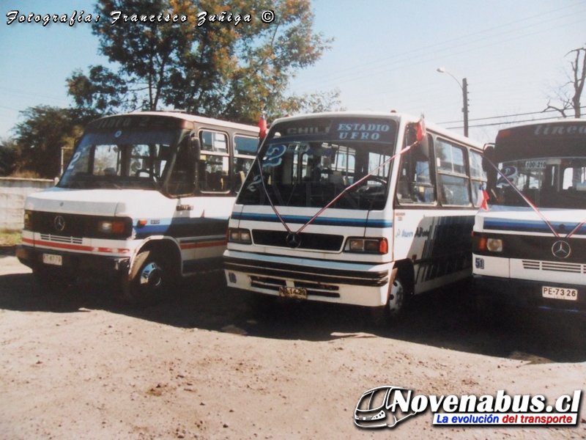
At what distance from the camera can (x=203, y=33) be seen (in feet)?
39.5

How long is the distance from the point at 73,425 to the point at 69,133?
11.6 meters

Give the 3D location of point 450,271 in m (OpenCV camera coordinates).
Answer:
(2.34, 0.77, 8.16)

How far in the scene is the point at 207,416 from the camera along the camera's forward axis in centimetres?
401

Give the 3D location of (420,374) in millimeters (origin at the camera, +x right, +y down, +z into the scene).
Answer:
(1154, 1400, 4984)

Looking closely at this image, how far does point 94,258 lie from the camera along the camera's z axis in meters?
6.92

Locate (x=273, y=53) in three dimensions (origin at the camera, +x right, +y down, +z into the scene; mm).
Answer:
(-472, -4037, 13352)

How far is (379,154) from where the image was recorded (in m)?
6.35

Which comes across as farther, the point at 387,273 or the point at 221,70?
the point at 221,70

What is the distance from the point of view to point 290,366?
202 inches

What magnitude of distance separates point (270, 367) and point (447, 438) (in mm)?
1813

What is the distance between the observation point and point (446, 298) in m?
8.88

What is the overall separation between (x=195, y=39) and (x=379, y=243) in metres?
8.02

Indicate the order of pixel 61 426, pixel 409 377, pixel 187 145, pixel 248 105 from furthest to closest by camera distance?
pixel 248 105
pixel 187 145
pixel 409 377
pixel 61 426

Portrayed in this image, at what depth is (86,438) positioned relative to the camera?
3.61 m

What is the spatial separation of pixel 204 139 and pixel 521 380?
212 inches

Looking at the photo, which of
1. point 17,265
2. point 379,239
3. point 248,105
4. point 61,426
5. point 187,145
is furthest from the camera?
point 248,105

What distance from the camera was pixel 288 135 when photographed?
22.8 feet

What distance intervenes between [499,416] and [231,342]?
9.23 feet

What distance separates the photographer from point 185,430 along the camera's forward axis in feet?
12.4

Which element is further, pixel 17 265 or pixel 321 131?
pixel 17 265

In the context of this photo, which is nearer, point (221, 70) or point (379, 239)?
point (379, 239)

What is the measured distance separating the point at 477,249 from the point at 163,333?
3711mm
